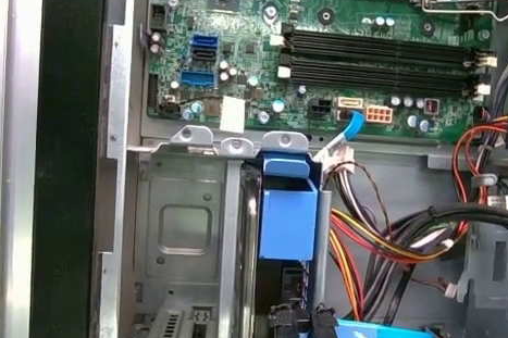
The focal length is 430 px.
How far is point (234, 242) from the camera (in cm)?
16.5
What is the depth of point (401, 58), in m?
0.303
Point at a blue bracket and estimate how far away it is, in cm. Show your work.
Location: (288, 188)
Opposite edges: (287, 259), (291, 154)
Size in pixels = √((291 − 287)² + (259 − 154)²) = 105 px
Real size ≈ 4.0 cm
Depth = focal length × real size ÷ size in pixels = 430 × 4.0 ÷ 105 = 16.4 cm
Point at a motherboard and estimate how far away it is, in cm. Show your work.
Location: (286, 12)
Opposite edges: (150, 4), (490, 25)
Size in pixels = √((490 − 150)² + (25 − 4)²) = 341 px
Real size ≈ 24.2 cm
Depth = focal length × real size ÷ size in pixels = 430 × 24.2 ÷ 341 = 30.5 cm
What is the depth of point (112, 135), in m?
0.144
